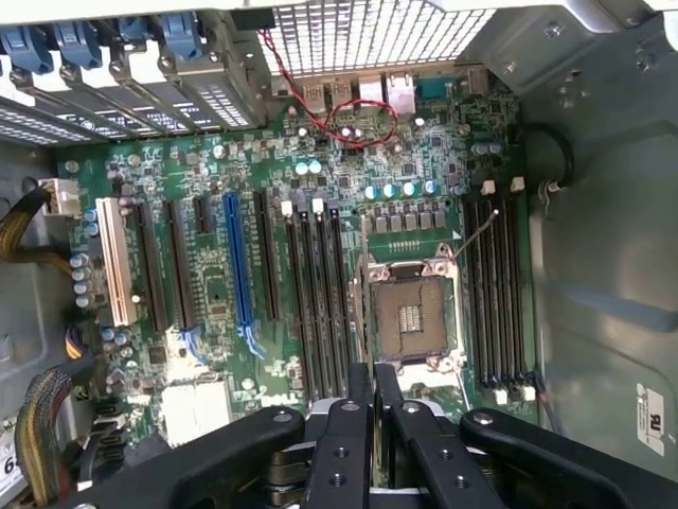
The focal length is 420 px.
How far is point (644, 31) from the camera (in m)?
0.157
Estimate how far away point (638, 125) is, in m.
0.182
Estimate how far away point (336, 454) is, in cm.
8.7
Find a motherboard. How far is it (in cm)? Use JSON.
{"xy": [250, 262], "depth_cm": 29.6}
